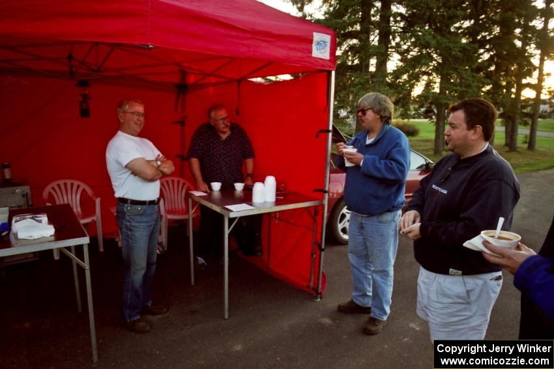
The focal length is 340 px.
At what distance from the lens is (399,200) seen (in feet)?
9.07

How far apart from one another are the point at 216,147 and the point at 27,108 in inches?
93.2

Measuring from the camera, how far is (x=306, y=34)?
2.72 meters

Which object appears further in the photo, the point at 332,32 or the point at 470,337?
the point at 332,32

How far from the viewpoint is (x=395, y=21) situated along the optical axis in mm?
10242

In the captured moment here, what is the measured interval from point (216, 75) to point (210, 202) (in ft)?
6.33

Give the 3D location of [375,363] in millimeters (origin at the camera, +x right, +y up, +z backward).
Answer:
(696, -1272, -2439)

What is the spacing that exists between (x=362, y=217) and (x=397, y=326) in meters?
1.00

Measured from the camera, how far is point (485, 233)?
4.32 ft

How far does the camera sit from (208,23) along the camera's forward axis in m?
2.25

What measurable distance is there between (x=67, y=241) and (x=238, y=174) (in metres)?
2.02

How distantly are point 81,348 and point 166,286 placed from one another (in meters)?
1.08

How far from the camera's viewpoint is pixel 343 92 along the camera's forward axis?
953cm

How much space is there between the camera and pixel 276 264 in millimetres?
3852

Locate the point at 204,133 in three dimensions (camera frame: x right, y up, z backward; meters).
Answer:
(-0.81, 0.57, -3.84)

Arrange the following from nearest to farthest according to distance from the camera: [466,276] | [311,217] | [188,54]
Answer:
[466,276]
[311,217]
[188,54]

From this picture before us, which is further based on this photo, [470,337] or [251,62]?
[251,62]

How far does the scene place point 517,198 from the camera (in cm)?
167

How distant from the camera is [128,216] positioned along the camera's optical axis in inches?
101

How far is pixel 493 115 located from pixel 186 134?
425 cm

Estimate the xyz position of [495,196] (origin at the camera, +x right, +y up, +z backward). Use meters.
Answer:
(1.01, -0.05, -1.58)

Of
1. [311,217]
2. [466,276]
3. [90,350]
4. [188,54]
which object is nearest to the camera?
[466,276]
